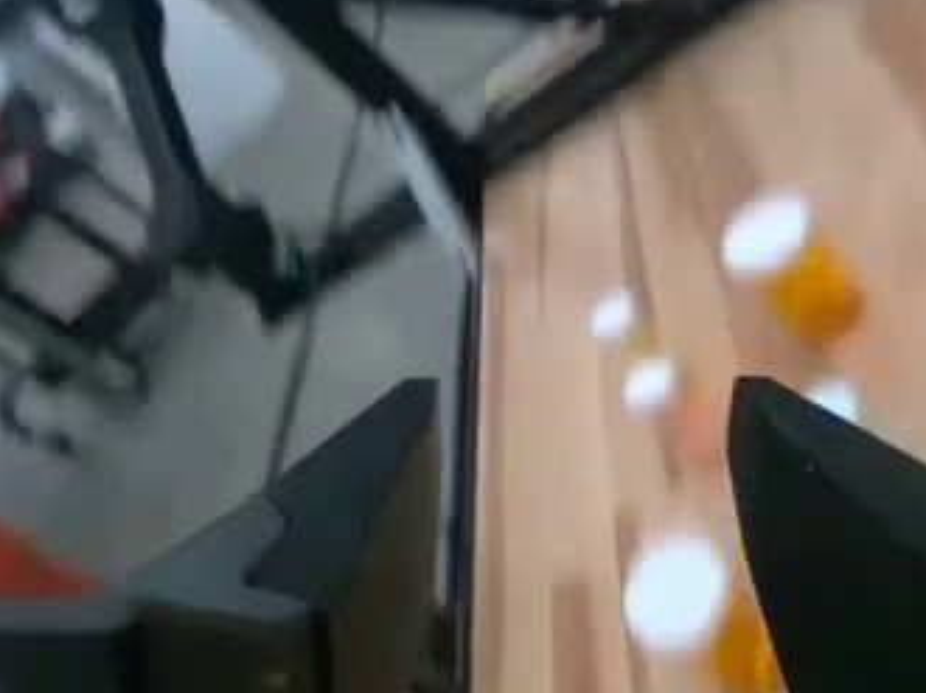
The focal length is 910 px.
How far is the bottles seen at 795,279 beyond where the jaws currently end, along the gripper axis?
About 30.9 centimeters
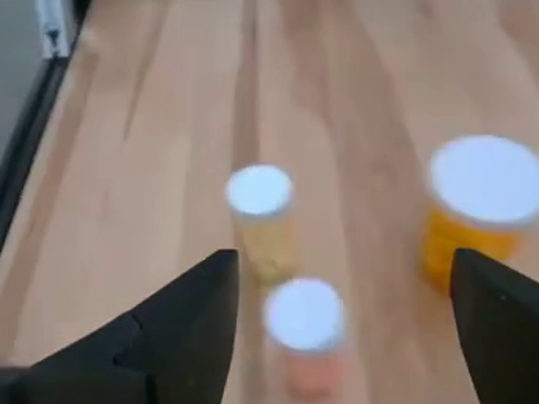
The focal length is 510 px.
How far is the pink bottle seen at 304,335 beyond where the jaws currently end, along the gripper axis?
About 4.2 centimeters
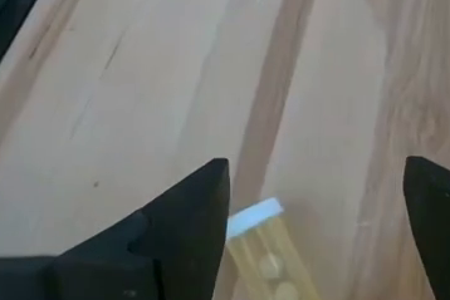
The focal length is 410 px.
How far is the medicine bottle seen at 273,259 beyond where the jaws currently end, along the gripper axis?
About 3.3 centimeters
